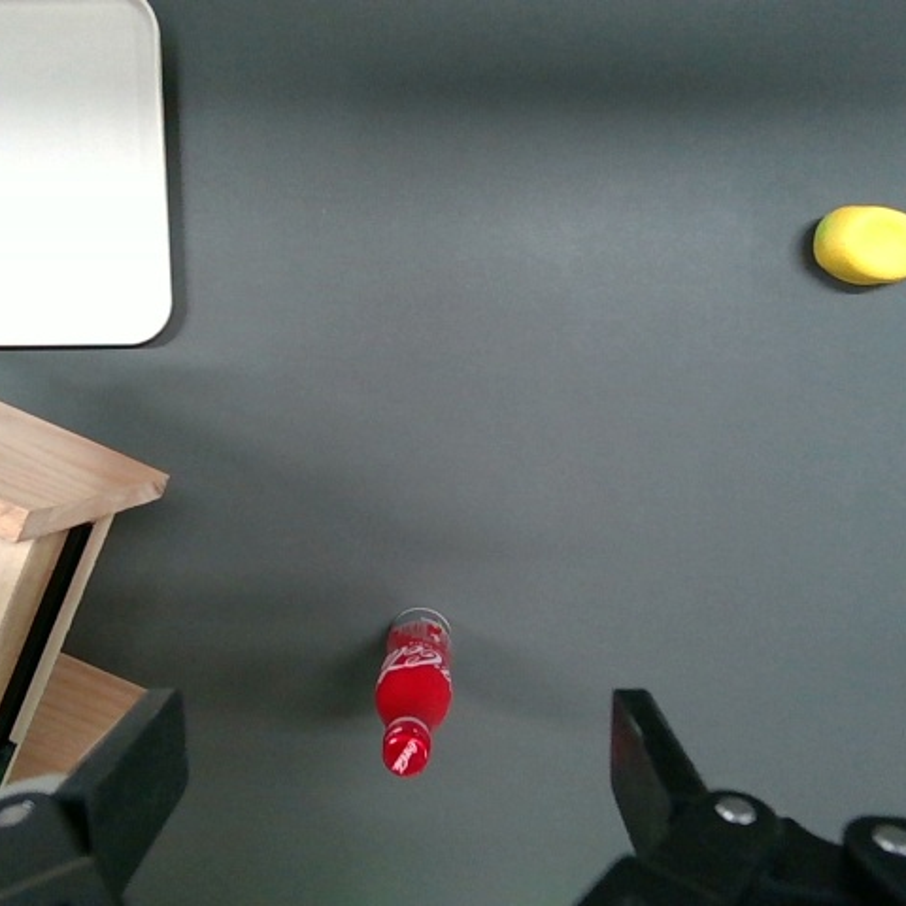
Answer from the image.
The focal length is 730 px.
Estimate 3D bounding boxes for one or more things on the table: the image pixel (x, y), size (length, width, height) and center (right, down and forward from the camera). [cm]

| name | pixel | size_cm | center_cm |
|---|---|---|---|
| red soda bottle | [414, 682] | [4.7, 4.0, 18.9] | [-2.7, 15.5, 51.4] |

